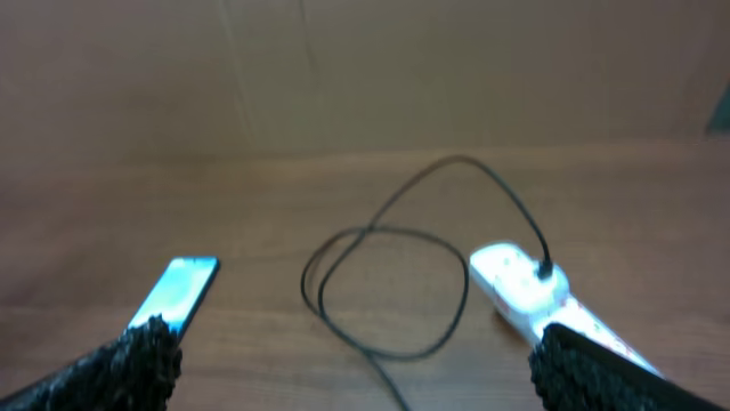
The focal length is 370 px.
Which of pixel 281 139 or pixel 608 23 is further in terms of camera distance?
pixel 281 139

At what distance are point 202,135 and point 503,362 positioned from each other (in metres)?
0.676

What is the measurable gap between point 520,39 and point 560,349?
60.4cm

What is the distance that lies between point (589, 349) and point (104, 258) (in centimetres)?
65.2

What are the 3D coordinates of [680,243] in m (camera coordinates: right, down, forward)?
(0.391, 0.048, 0.449)

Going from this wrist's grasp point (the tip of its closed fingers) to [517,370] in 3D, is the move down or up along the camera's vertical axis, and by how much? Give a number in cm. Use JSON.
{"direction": "down", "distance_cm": 12.5}

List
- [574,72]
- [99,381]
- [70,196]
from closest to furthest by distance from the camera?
[99,381] < [574,72] < [70,196]

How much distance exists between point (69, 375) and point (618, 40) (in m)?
0.720

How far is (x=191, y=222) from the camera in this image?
606 mm

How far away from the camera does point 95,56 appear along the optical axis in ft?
2.242

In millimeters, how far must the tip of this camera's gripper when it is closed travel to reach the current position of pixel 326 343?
330

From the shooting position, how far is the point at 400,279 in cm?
45.9

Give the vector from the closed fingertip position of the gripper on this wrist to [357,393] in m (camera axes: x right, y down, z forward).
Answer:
(-0.003, 0.147, 0.260)

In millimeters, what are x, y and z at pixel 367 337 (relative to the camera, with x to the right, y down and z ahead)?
(7, 144, 401)

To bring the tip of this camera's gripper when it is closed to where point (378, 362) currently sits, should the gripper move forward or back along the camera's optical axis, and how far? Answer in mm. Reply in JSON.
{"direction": "forward", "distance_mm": 282}

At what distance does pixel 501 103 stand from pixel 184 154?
0.642m

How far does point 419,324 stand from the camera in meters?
0.406

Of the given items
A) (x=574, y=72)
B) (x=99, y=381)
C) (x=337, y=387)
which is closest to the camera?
(x=99, y=381)

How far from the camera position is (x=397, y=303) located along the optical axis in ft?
1.416

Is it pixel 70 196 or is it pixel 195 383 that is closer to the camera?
pixel 195 383

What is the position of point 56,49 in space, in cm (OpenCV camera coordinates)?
(-57.0, -28.9, 68.6)

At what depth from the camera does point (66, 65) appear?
2.303 ft

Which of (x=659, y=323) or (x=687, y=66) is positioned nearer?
(x=659, y=323)

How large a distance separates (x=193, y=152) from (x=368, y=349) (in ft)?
1.959

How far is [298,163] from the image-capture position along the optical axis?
0.715 meters

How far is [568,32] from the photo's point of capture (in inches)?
22.07

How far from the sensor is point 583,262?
446 mm
